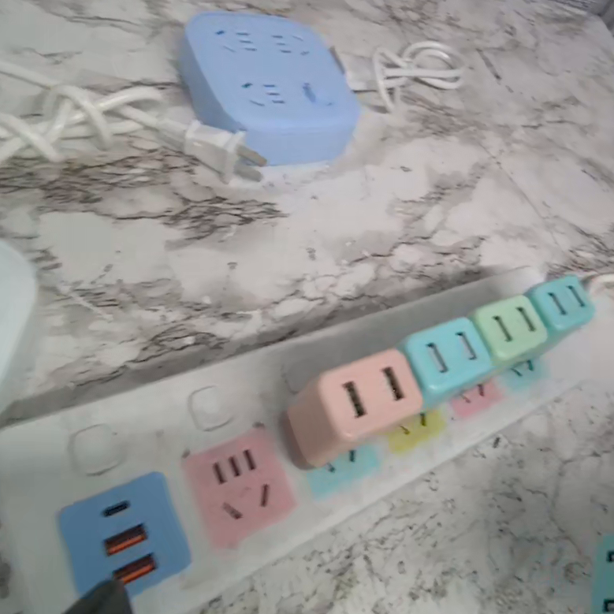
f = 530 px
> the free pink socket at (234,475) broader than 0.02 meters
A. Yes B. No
A
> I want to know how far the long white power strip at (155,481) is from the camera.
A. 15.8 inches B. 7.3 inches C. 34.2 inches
B
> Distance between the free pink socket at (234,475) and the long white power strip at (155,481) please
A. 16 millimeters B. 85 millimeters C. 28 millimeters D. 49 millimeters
C
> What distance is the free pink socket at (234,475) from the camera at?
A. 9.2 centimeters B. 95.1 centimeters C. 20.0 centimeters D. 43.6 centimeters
C
